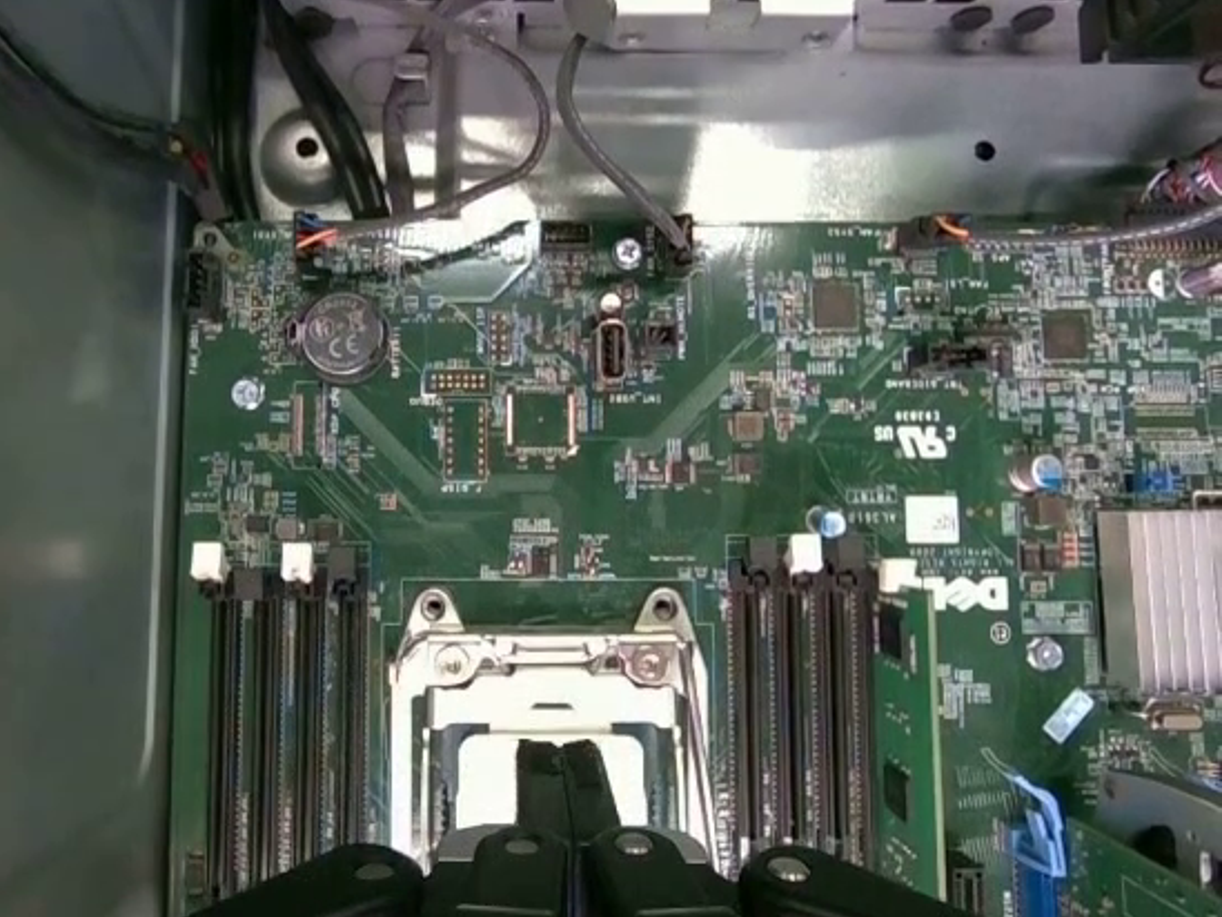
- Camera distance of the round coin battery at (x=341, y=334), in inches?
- Roughly 8.4 in.
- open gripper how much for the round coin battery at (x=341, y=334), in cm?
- Roughly 2.1 cm.
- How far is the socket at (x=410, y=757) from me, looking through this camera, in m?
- Roughly 0.207 m.
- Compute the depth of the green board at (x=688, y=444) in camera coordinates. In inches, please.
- Roughly 8.5 in.
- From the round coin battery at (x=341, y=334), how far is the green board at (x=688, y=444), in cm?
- Roughly 8.9 cm.
